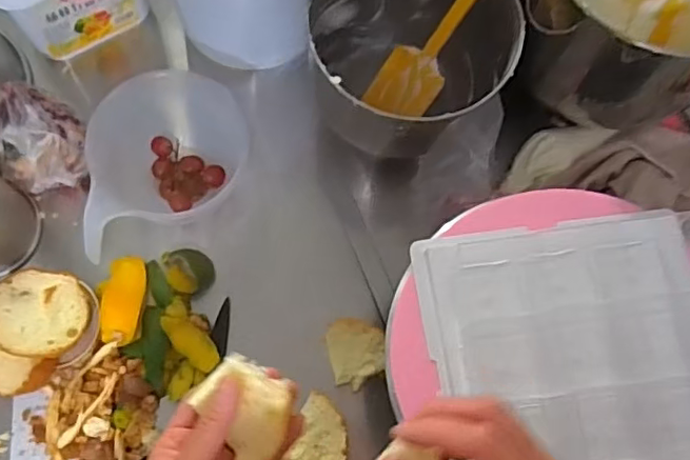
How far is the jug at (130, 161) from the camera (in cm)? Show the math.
Opposite edges: (225, 87), (92, 263)
Real size ≈ 23.1 cm
Apparent size = √((225 - 92)² + (263 - 87)²) = 221 px
Focal length ≈ 610 px
Depth = focal length × real size / apparent size = 610 × 23.1 / 221 = 63.8 cm
